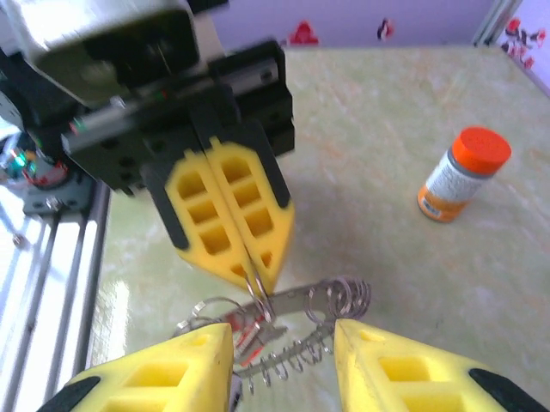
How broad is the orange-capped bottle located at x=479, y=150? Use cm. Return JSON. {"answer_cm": 4.8}
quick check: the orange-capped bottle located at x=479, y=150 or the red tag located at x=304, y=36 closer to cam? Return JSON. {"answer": "orange-capped bottle"}
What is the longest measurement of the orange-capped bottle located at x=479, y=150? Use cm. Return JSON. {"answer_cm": 11.3}
